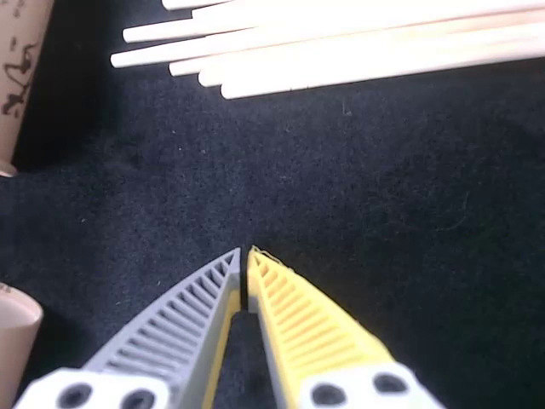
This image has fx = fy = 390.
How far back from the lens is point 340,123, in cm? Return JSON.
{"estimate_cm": 13.5}
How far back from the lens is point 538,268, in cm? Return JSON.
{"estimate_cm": 12.5}
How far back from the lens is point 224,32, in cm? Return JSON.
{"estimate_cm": 14.1}
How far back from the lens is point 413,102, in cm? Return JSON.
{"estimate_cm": 13.3}
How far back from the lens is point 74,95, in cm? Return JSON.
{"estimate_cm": 14.7}
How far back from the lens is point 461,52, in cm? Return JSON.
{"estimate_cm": 13.0}
